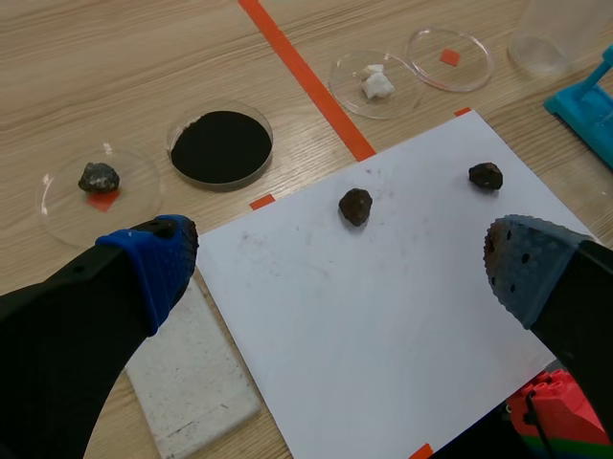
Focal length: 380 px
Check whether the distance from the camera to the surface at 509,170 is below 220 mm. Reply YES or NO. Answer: NO.
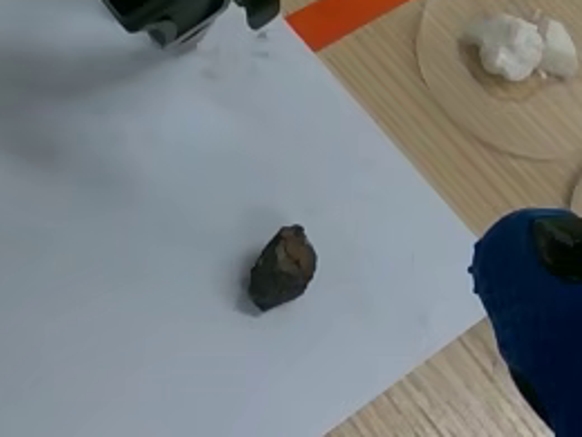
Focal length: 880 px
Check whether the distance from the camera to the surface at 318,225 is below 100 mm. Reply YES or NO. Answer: NO.
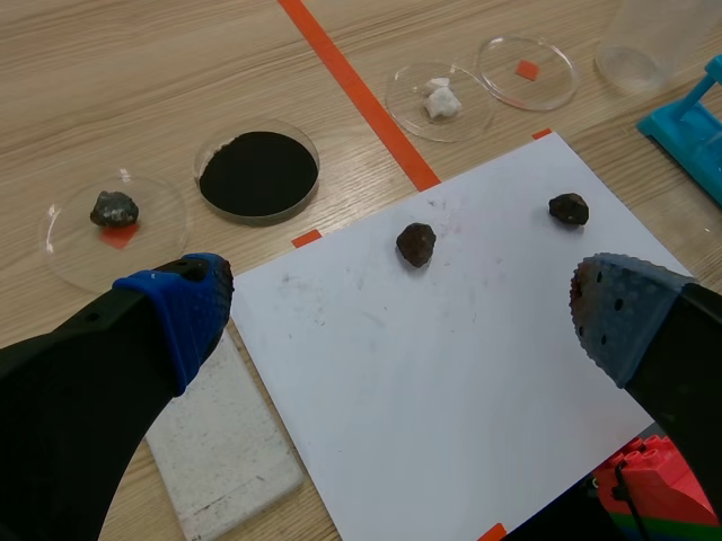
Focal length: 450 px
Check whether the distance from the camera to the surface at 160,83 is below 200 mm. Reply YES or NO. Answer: NO.
